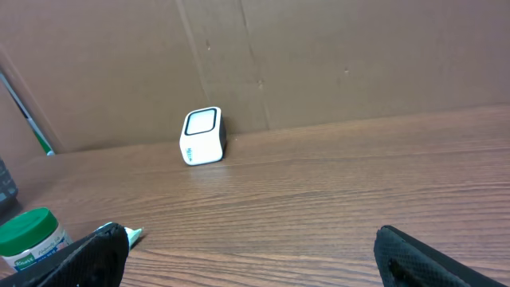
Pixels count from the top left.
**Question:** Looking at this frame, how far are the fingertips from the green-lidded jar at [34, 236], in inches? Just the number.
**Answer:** 14.8

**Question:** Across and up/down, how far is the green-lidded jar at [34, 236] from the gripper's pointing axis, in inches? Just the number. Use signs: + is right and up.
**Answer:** -11.1, -6.9

